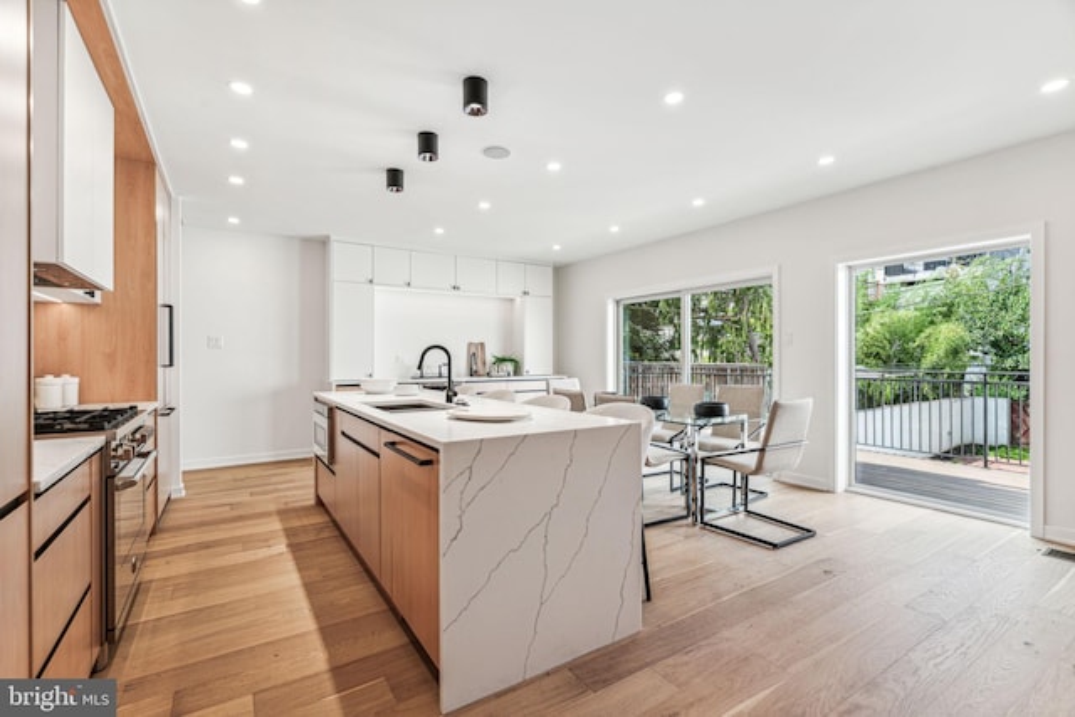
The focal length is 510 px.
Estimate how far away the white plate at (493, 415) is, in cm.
215.0
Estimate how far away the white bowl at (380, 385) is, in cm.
373.8
